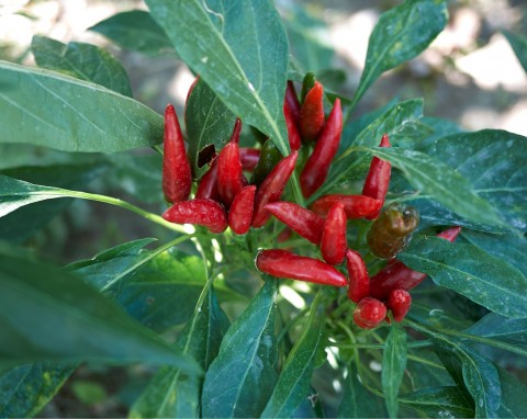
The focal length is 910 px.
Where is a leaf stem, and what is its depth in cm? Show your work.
Location: (124, 206)
Opposite edges: (46, 191), (183, 227)
Span in pixels = √((183 − 46)² + (227 − 191)²) = 142 px
Real span ≈ 7.2 cm
Depth = focal length × real span ÷ span in pixels = 910 × 7.2 ÷ 142 = 46.1 cm
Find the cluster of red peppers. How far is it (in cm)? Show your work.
Location: (307, 223)
Opposite edges: (165, 126), (424, 278)
Span in pixels = √((424 − 165)² + (278 − 126)²) = 300 px
Real span ≈ 13.2 cm
Depth = focal length × real span ÷ span in pixels = 910 × 13.2 ÷ 300 = 40.0 cm
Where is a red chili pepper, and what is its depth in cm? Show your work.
Location: (323, 153)
Opposite edges: (305, 196), (339, 100)
Span in pixels = √((339 − 305)² + (196 − 100)²) = 102 px
Real span ≈ 4.9 cm
Depth = focal length × real span ÷ span in pixels = 910 × 4.9 ÷ 102 = 43.7 cm
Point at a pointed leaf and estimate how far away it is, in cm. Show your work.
Location: (81, 63)
Opposite edges: (31, 44), (129, 81)
Span in pixels = √((129 − 31)² + (81 − 44)²) = 105 px
Real span ≈ 5.2 cm
Depth = focal length × real span ÷ span in pixels = 910 × 5.2 ÷ 105 = 45.1 cm
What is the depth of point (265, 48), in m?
0.393
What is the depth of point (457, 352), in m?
0.419
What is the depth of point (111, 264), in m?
0.413
